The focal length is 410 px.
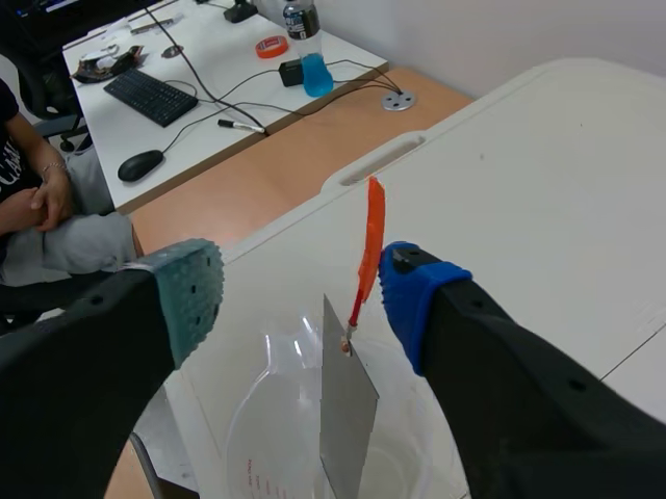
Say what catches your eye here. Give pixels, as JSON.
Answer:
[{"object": "orange handle", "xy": [375, 234]}, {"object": "beaker", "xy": [251, 417]}]

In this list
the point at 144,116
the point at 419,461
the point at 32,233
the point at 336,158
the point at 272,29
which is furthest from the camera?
the point at 272,29

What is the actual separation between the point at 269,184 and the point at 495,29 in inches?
18.92

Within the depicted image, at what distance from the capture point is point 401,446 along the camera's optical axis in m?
0.246

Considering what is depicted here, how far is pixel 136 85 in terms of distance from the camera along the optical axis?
3.793 ft

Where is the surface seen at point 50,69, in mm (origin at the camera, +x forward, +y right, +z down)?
(1907, -1371, -847)

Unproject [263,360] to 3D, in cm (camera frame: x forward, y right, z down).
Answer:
(30.4, -5.6, 8.5)

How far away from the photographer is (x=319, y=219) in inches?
14.87

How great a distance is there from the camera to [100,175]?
107.6 cm

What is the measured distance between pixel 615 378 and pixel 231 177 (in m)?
0.732

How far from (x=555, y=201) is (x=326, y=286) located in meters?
0.203

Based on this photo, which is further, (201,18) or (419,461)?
(201,18)

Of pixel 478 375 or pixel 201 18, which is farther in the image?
pixel 201 18

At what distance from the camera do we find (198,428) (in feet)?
0.926

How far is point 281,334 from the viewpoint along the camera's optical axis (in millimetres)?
314

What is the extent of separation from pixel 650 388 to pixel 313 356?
0.211 m

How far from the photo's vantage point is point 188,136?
0.944 meters

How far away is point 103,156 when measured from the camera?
97.4 cm
